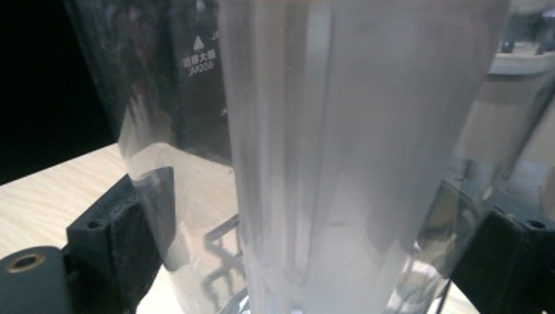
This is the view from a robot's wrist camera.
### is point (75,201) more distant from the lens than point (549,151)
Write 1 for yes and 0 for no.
0

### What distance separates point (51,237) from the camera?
37.7cm

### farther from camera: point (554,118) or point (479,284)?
point (554,118)

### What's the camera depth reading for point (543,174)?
134.5cm

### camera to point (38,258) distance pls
5.9cm

